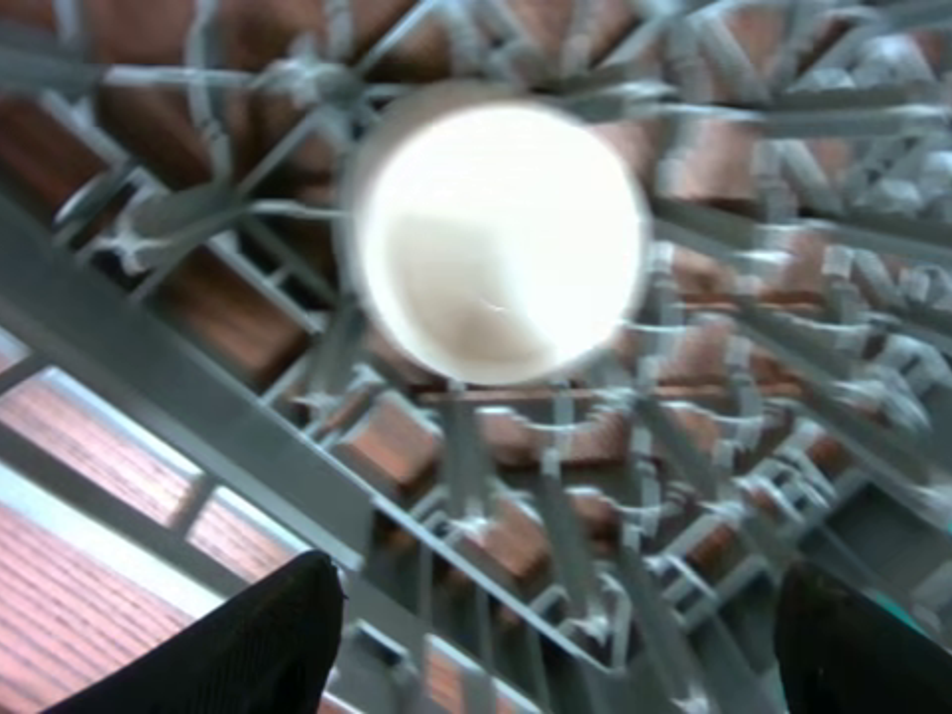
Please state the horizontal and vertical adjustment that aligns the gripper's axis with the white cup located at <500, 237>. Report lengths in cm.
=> 1.1 to the left and 3.9 up
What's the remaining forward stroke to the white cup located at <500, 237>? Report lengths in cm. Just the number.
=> 5.1
